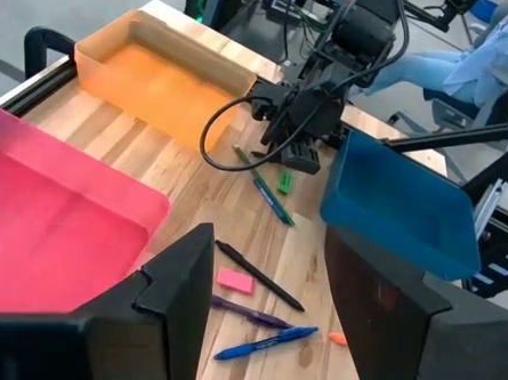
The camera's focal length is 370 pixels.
Measured from the black pen near (225, 248), is the blue pen near (293, 333) up or down in the camera frame?
down
In the photo, which way is away from the pink eraser near (235, 281) for the gripper, vertically speaking?
up
gripper too close to the black pen near (225, 248). which way should it move sideways, left or right?
right
Would you say the pink eraser near (235, 281) sits to the right of the claw? Reply YES or NO.
NO
Is the gripper to the left or right of the blue pen near (293, 333) in the image?
left
